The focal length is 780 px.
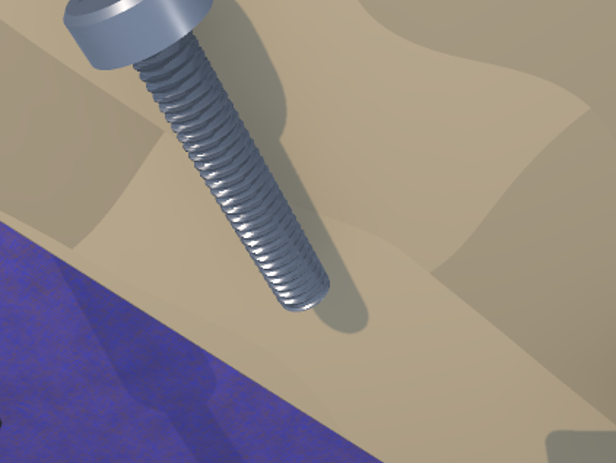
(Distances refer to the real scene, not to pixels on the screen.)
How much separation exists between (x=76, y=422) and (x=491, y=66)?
1330 millimetres

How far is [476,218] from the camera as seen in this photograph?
0.169 metres

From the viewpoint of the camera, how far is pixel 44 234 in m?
0.167

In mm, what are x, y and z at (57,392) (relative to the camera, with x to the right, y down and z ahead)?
(-420, 269, 1296)

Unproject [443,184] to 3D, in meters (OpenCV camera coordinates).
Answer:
(0.028, -0.010, 0.163)

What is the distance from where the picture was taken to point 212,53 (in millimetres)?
143

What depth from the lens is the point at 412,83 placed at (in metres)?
0.148

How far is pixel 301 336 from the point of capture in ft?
0.623

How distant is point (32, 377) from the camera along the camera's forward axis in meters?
1.272

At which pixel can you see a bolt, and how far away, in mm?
(194, 104), 131 mm

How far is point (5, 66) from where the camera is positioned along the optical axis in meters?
0.143

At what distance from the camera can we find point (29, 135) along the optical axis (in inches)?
5.98
